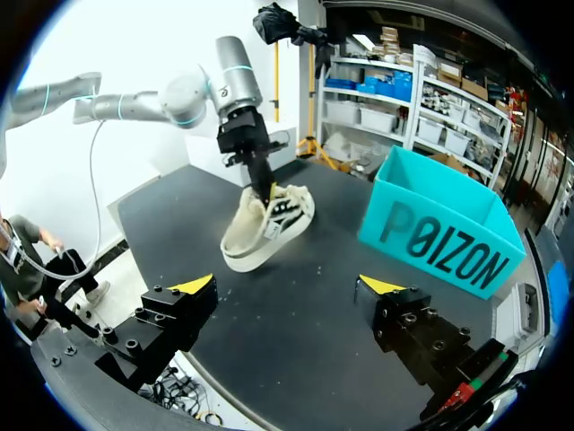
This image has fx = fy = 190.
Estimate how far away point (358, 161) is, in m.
1.84
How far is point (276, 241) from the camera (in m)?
0.36
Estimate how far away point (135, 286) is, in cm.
97.4
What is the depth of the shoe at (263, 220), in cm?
37.1
